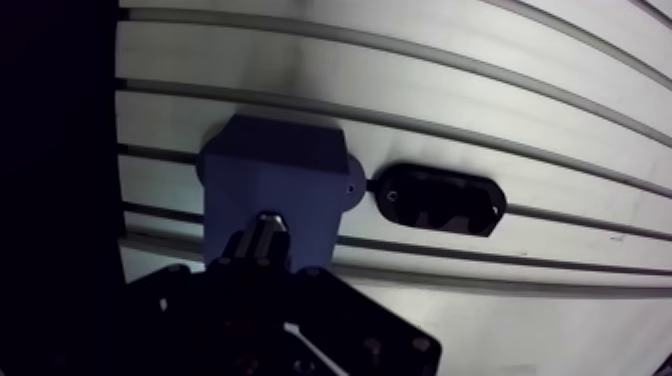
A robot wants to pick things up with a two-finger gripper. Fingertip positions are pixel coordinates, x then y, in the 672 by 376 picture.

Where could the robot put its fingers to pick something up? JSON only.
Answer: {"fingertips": [[434, 237], [454, 149]]}

